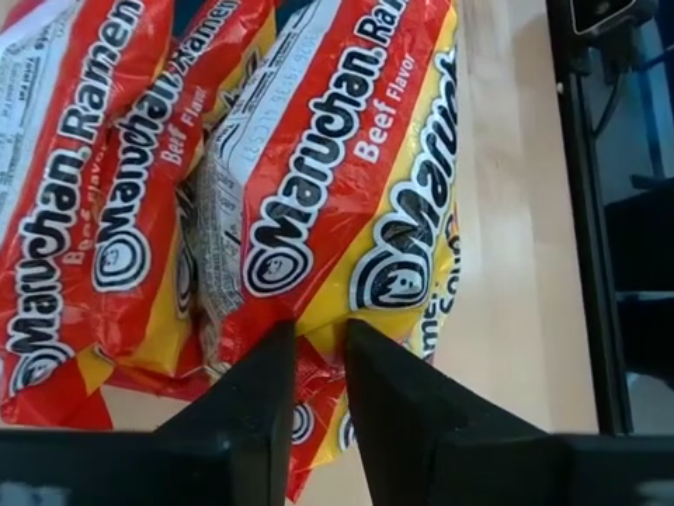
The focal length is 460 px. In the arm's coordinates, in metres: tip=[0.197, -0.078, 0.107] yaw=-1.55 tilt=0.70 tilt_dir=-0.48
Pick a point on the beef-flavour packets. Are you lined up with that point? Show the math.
Beef-flavour packets: pixel (327, 183)
Where the gripper would land if lowered straight down: (317, 336)
Gap right in the picture ≈ -0.007 m, after correcting for the viewing angle (in raw pixels, the point is right of the landing spot)
Gap up in the picture ≈ 0.030 m
Picture right, in the arm's axes = (cos(yaw), sin(yaw)) = (cos(-1.55), sin(-1.55)) = (0.021, -1.000)
Picture up, in the arm's axes = (-sin(yaw), cos(yaw)) = (1.000, 0.021)
Move = gap right × picture right + gap up × picture up = -0.007 × (0.021, -1.000) + 0.030 × (1.000, 0.021) = (0.030, 0.008) m
Goal = tip + move = (0.197, -0.078) + (0.030, 0.008) = (0.227, -0.070) m
Distance to move = √(0.030² + 0.008²) = 0.031 m
Lined up (within 0.02 m)? 0.031 ≥ 0.02, so no
